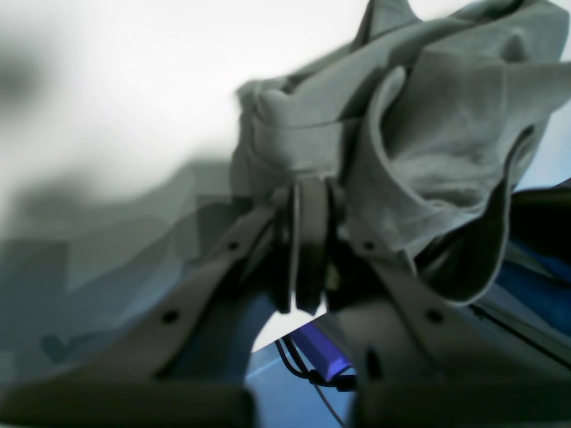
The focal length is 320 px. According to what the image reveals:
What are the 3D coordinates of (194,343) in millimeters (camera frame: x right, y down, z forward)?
(-17, 25, 62)

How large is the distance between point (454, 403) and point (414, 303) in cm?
2.9

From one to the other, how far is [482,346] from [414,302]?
0.049 feet

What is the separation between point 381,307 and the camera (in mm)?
73

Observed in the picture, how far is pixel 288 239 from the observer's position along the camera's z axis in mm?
98

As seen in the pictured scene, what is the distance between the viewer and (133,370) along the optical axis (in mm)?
55

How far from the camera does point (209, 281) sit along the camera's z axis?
7.8 centimetres

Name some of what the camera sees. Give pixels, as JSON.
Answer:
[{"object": "hemmed fabric", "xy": [453, 131]}]

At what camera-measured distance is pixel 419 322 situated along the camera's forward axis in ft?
0.204

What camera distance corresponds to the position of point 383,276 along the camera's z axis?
0.247ft

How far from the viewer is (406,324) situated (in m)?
0.063

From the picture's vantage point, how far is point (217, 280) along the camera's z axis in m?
0.078

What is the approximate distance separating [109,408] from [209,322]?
0.092ft

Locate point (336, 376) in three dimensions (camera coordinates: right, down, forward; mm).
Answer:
(69, 217, 425)
